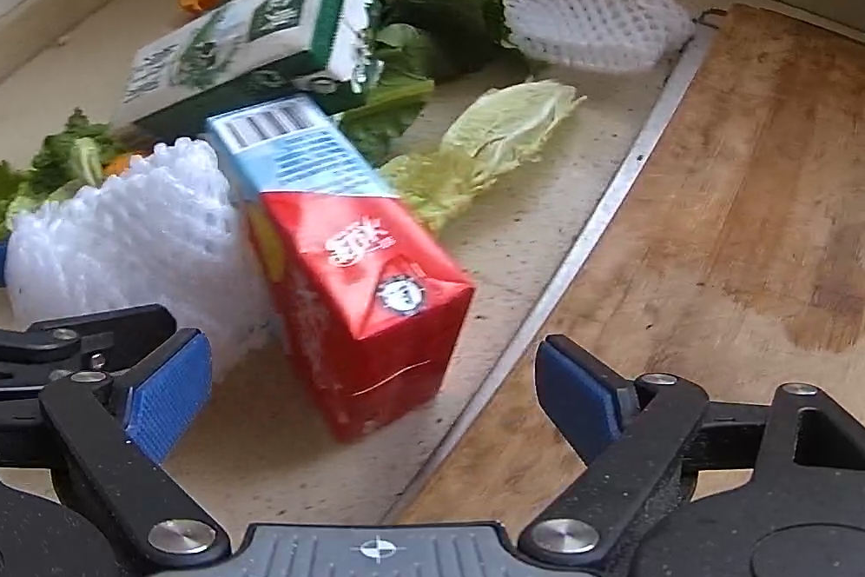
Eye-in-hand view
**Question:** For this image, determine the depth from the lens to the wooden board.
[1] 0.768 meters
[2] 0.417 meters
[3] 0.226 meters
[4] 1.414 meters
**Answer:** 3

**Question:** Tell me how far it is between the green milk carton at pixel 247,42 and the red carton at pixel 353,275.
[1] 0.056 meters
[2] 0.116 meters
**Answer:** 2

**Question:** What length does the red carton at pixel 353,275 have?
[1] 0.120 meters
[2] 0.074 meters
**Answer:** 1

